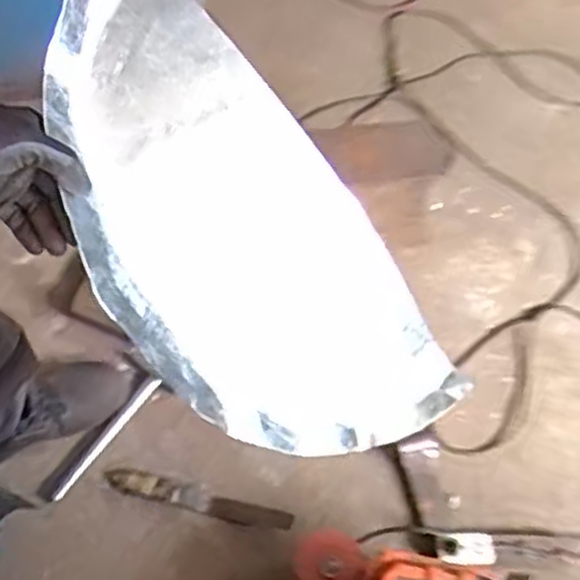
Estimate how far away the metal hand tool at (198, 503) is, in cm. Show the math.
Opposite edges: (103, 473), (291, 525)
True size parallel to the image plane ≈ 32.2 cm
Size in the image = sqrt((291 - 103)^2 + (525 - 473)^2) = 195 px
Focal length ≈ 790 px
Distance from the camera = focal length * true size / size in the image = 790 * 32.2 / 195 = 130.5 cm
